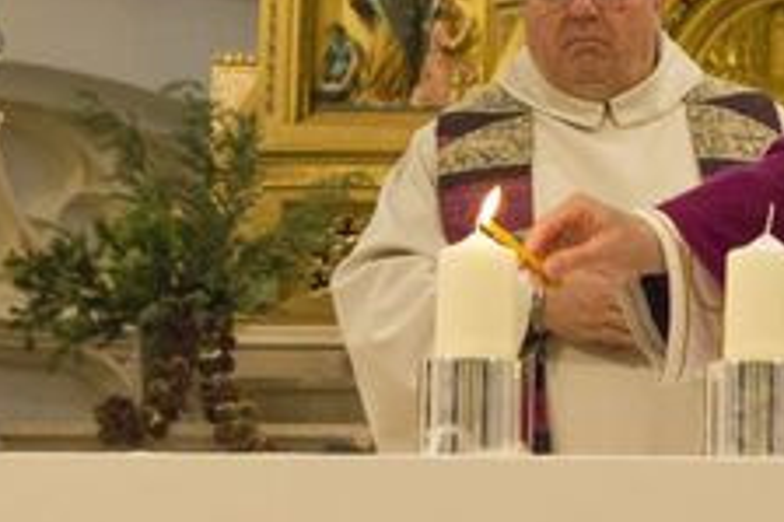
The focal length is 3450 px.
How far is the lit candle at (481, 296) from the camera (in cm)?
347.1
